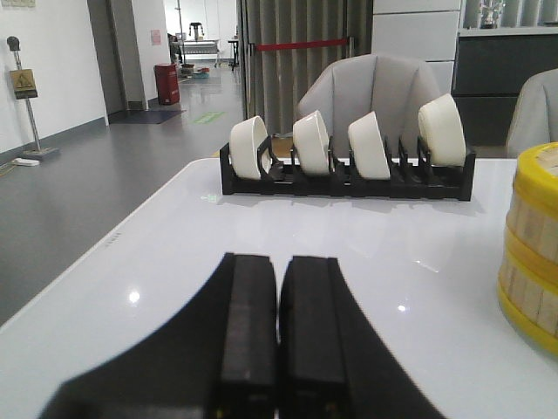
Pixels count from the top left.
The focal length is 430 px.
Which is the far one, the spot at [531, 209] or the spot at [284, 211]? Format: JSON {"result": "spot at [284, 211]"}
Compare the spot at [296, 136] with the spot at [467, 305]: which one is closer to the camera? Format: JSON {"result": "spot at [467, 305]"}
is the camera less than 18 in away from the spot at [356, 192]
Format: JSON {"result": false}
